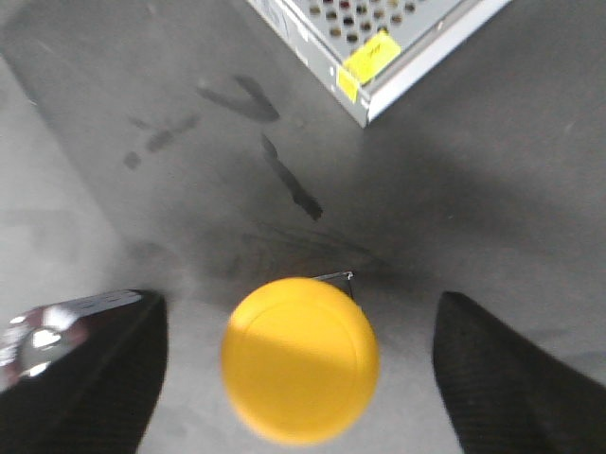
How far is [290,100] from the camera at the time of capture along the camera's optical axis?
199 millimetres

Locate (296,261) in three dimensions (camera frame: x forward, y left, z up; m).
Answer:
(0.192, 0.003, -0.020)

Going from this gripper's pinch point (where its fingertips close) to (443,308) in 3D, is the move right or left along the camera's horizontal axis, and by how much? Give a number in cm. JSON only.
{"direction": "right", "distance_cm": 3.4}

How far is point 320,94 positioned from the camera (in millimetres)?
198

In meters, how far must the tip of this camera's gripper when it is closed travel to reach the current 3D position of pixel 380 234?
0.080

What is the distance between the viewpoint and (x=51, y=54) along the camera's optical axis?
0.684ft

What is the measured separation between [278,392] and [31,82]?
0.178 metres

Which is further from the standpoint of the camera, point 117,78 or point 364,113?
point 117,78

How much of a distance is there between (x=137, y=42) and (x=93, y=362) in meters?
0.163

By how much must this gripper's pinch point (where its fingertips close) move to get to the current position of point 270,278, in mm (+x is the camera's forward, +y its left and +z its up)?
(72, 14, 3)

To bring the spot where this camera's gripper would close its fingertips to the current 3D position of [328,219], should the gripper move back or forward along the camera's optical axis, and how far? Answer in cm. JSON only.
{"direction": "forward", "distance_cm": 7.3}

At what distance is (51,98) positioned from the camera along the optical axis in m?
0.207

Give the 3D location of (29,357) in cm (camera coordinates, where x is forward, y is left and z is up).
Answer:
(14.5, 8.4, -4.5)

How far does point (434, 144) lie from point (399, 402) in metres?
0.104

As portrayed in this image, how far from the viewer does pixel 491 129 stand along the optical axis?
0.193 m

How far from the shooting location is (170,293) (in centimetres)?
19.5

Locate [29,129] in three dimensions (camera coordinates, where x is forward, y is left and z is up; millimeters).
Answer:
(206, 119, 36)

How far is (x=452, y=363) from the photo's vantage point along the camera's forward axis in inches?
4.30

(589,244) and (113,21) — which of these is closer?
(589,244)

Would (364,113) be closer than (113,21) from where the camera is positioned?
Yes

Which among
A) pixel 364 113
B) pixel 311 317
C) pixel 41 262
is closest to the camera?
pixel 311 317

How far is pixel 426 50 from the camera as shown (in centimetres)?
18.4

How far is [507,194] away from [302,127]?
87 millimetres

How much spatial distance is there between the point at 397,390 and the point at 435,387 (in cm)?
1.5

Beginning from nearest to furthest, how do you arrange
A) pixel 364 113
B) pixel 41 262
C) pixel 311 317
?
pixel 311 317
pixel 364 113
pixel 41 262

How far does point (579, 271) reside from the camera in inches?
7.30

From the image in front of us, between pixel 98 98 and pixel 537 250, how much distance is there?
0.634 ft
